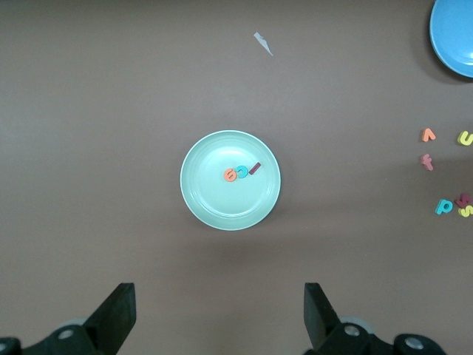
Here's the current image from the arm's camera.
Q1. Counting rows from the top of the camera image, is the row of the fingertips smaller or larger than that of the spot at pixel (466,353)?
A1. The row number is smaller for the fingertips.

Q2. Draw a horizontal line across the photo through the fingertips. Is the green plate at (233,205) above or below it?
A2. The green plate at (233,205) appears above the fingertips in the photo.

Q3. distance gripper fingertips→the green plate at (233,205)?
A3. About 419 mm from the green plate at (233,205).

